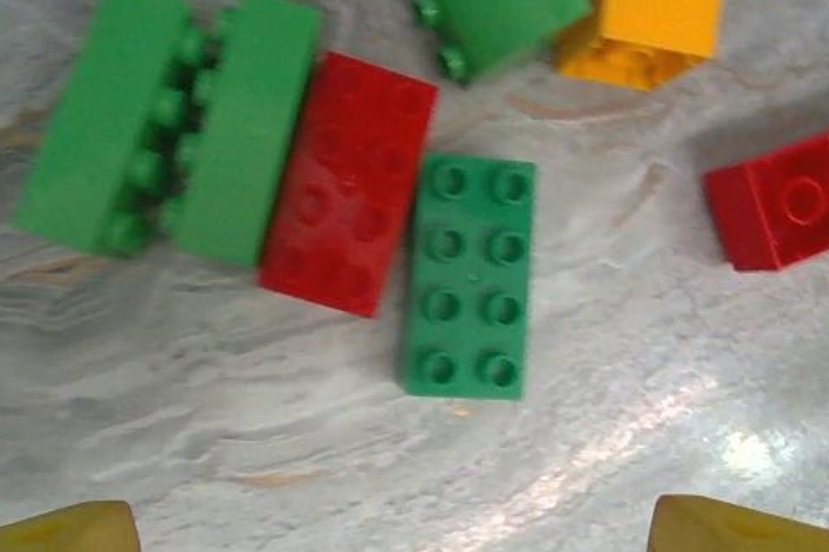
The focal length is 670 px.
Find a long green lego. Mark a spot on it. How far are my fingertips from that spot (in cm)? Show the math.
Where the fingertips would meet: pixel (390, 537), depth ≈ 9.3 cm
Long green lego: pixel (253, 96), depth ≈ 15.7 cm
Forward = object depth - fingertip depth = 15.7 - 9.3 = 6.4 cm
Right of the fingertips ≈ -3.1 cm
Down from the fingertips ≈ -7.9 cm
Distance = √(forward² + right² + down²) = √(6.4² + (-3.1)² + (-7.9)²) = 10.6 cm
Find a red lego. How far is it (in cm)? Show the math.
Location: (351, 176)
Edges: (316, 301), (382, 69)
Size in pixels = √((382 - 316)² + (301 - 69)²) = 241 px
True size ≈ 6.2 cm
Depth = focal length × true size / size in pixels = 670 × 6.2 / 241 = 17.2 cm
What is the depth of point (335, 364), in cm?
19.1
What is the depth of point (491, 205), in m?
0.177
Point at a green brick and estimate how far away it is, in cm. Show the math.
Location: (465, 339)
Edges: (461, 397), (475, 158)
Size in pixels = √((475 - 461)² + (397 - 158)²) = 239 px
True size ≈ 6.3 cm
Depth = focal length × true size / size in pixels = 670 × 6.3 / 239 = 17.7 cm
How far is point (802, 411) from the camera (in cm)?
21.0
